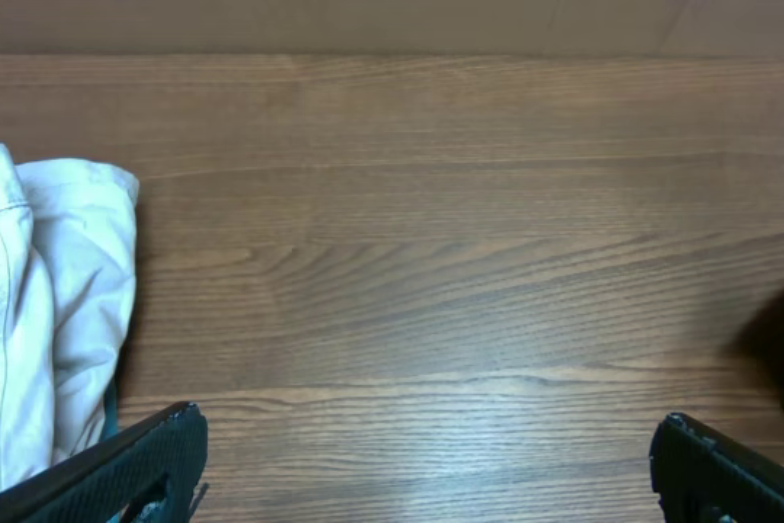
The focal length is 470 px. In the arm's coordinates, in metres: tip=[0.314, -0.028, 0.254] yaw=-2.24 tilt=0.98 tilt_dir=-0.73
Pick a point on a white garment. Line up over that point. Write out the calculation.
White garment: at (48, 208)
Where the gripper would land: (396, 500)
Gap right in the image ≈ -0.262 m
Gap up in the image ≈ 0.182 m
Image right, in the arm's axes = (cos(yaw), sin(yaw)) = (cos(-2.24), sin(-2.24)) = (-0.620, -0.784)
Image up, in the arm's axes = (-sin(yaw), cos(yaw)) = (0.784, -0.620)
Move = gap right × image right + gap up × image up = -0.262 × (-0.620, -0.784) + 0.182 × (0.784, -0.620) = (0.305, 0.093) m
New position = tip + move = (0.314, -0.028) + (0.305, 0.093) = (0.619, 0.065) m
Distance to move = √(0.305² + 0.093²) = 0.319 m
Lined up already (within 0.02 m)? 0.319 ≥ 0.02, so no
